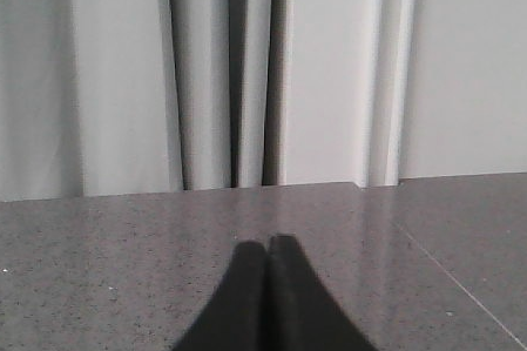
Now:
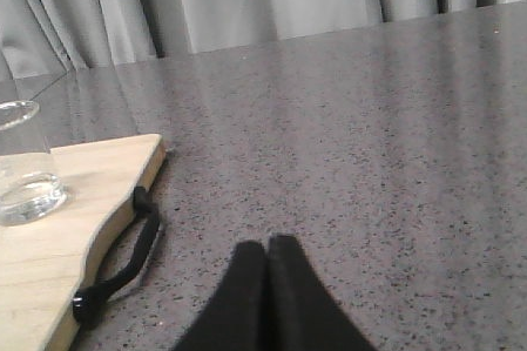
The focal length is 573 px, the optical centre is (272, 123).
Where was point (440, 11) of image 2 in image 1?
[232, 184]
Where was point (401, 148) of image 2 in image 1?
out of view
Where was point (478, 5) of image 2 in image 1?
[262, 183]
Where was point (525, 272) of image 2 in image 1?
out of view
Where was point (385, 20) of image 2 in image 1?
[185, 188]
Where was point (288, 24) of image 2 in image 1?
[95, 180]
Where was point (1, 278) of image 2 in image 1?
out of view
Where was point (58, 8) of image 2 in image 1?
out of view
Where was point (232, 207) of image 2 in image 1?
out of view
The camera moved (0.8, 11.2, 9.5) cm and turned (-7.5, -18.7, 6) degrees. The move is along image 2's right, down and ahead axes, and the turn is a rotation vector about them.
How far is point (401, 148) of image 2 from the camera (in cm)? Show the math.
Same point in image 1: out of view, so can't triangulate
Estimated depth ≈ 38.7 cm
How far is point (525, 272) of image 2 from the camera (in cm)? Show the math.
Same point in image 1: out of view, so can't triangulate
Estimated depth ≈ 25.1 cm
